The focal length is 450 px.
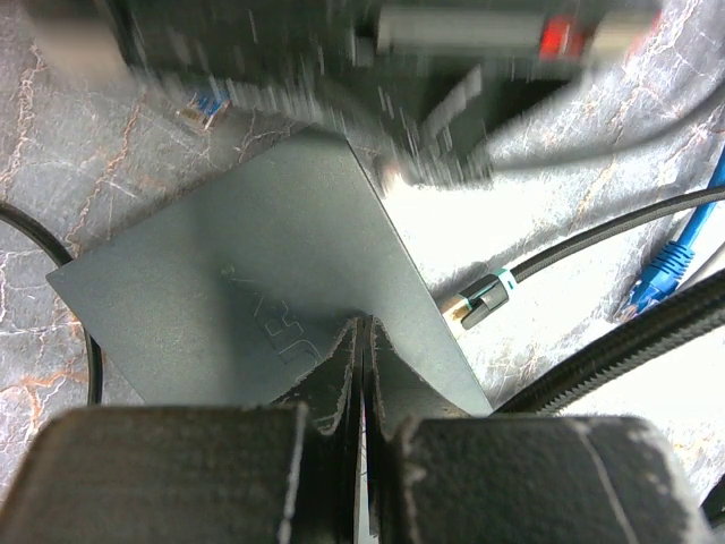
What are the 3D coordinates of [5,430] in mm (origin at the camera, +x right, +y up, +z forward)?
(-131, -56, 158)

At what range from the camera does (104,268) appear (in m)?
0.13

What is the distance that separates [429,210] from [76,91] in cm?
13.0

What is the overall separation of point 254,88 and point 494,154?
0.376ft

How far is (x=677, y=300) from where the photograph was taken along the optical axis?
12.3 cm

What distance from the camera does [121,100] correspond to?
14.8 centimetres

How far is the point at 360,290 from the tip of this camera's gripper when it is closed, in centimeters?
1.3

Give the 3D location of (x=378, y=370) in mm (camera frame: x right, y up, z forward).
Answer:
(2, -22, 100)

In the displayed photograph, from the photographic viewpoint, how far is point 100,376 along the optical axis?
0.526 ft

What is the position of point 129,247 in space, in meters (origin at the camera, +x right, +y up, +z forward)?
(-0.072, 0.008, 0.132)

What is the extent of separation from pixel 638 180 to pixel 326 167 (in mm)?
143

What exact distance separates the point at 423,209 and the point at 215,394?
102 millimetres

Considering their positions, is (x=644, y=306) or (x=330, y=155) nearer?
(x=330, y=155)

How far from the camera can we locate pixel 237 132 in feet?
0.52

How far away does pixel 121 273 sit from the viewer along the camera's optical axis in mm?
132

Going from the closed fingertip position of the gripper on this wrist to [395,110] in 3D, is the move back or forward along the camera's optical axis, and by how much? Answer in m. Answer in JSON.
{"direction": "back", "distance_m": 0.030}

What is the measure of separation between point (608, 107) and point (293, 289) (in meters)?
0.15

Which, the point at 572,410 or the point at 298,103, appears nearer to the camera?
the point at 298,103

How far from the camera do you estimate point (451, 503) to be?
0.03 m

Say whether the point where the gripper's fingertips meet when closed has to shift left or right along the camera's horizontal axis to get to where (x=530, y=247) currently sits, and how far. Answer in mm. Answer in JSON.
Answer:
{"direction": "right", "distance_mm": 71}

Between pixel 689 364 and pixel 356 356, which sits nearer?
pixel 356 356

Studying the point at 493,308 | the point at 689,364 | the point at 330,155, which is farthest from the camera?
the point at 689,364

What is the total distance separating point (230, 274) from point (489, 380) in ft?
0.40

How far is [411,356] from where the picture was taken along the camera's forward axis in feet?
0.52

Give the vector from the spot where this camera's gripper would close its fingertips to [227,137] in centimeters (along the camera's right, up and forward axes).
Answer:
(-4.9, 6.7, 0.7)

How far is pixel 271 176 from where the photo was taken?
0.453ft

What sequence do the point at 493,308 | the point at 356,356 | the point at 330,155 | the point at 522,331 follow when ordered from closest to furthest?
the point at 356,356 → the point at 330,155 → the point at 493,308 → the point at 522,331
